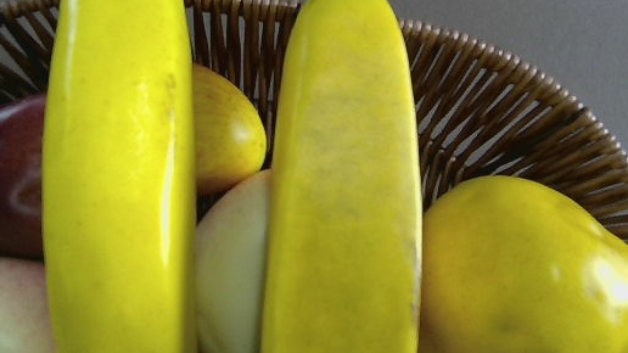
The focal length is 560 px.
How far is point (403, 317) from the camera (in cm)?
12.5
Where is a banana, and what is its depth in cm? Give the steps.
Position in the image: (345, 225)
Edge pixels: (270, 207), (420, 214)
Apparent size = sqrt((420 - 270)^2 + (214 - 207)^2) = 150 px
Actual size ≈ 3.5 cm
Depth = focal length * actual size / apparent size = 560 * 3.5 / 150 = 13.1 cm
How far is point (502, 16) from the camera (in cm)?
24.3
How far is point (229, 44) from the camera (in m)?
0.21
